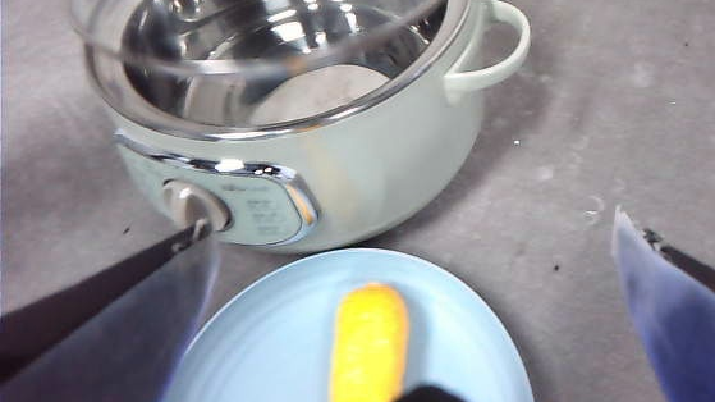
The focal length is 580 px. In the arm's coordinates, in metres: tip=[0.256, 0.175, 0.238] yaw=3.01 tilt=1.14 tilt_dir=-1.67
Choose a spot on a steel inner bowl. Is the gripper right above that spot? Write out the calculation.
Steel inner bowl: pixel (275, 45)
Going straight down, the gripper lands: below the image
Offset right in the image ≈ -0.125 m
Offset up in the image ≈ 0.294 m
Image right, in the arm's axes = (cos(yaw), sin(yaw)) = (cos(3.01), sin(3.01)) = (-0.991, 0.131)
Image up, in the arm's axes = (-sin(yaw), cos(yaw)) = (-0.131, -0.991)
Move = offset right × image right + offset up × image up = -0.125 × (-0.991, 0.131) + 0.294 × (-0.131, -0.991) = (0.085, -0.308) m
Target = tip + move = (0.256, 0.175) + (0.085, -0.308) = (0.341, -0.133) m
Distance to move = √(0.085² + (-0.308)²) = 0.320 m
Lined up (within 0.02 m)? 0.320 ≥ 0.02, so no
